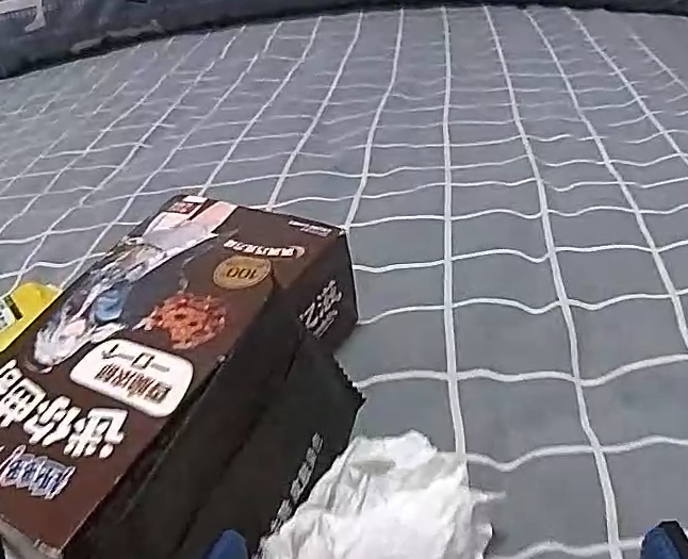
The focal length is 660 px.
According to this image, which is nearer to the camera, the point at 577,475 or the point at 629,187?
the point at 577,475

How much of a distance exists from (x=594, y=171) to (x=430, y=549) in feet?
0.913

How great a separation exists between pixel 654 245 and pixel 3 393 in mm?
276

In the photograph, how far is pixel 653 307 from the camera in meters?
0.247

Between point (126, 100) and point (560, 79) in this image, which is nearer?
point (560, 79)

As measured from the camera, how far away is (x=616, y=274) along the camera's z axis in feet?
0.878

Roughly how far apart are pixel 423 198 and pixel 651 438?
187mm

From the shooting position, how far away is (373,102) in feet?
1.648

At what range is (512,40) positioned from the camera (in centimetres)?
61.9

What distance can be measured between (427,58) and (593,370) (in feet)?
1.443

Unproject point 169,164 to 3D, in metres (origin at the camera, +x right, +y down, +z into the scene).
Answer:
(-0.125, -0.083, 0.453)

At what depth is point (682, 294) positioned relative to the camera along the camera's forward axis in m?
0.250

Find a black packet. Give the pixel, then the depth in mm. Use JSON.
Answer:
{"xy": [306, 421], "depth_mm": 200}

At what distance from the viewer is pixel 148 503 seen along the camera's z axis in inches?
6.46

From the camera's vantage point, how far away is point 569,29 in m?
0.646

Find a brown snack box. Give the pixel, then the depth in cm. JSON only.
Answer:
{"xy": [157, 400], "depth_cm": 17.8}

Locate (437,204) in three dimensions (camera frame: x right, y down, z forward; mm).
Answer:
(48, -39, 338)

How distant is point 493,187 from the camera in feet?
1.136

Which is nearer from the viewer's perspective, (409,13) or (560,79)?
(560,79)
